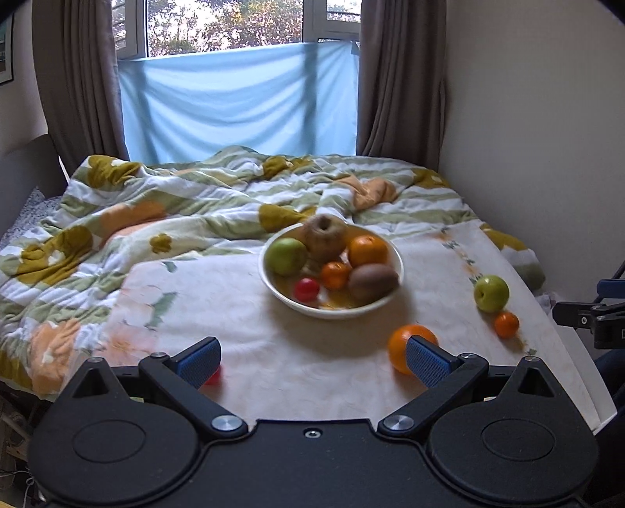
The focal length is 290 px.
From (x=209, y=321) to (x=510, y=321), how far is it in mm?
391

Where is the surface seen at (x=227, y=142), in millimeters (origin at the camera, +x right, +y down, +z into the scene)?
(-467, -709, 1426)

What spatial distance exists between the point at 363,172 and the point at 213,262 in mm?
917

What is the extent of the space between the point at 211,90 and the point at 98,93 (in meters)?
0.610

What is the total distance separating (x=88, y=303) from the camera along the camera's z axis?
23.60 inches

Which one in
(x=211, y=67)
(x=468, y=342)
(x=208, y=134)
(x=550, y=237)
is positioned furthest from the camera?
(x=208, y=134)

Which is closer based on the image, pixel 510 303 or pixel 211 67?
pixel 510 303

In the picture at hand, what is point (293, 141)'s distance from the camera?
4.875ft

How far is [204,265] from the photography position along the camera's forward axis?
43.2 cm

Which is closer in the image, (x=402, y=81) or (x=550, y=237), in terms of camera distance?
(x=550, y=237)

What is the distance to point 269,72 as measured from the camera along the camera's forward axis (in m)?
1.226

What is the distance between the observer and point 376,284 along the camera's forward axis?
34.4 centimetres

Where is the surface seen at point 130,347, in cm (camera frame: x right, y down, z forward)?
(-23.1, 9.3, 30.7)

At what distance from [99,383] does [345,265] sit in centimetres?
35.0

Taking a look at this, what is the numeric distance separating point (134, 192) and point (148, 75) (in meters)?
0.839

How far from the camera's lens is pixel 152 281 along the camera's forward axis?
15.78 inches

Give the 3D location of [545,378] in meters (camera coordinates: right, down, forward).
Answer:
(0.077, 0.035, 0.069)

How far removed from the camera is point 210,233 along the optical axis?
2.591 feet

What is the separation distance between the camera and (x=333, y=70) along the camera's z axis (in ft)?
4.128

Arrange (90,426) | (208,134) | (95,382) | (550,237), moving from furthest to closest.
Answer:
(208,134)
(550,237)
(95,382)
(90,426)

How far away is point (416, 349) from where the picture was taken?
0.127 m

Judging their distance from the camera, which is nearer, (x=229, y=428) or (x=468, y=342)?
(x=229, y=428)

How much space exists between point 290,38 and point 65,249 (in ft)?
4.585
